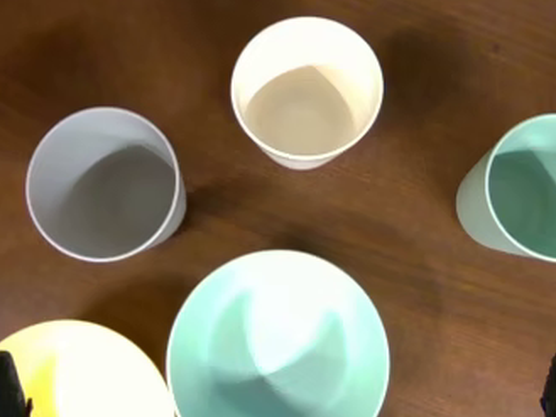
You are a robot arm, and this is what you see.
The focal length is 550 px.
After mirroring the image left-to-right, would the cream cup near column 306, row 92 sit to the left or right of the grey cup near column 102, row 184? left
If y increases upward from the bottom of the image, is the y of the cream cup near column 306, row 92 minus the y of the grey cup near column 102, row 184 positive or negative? positive
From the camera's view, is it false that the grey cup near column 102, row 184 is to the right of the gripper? yes
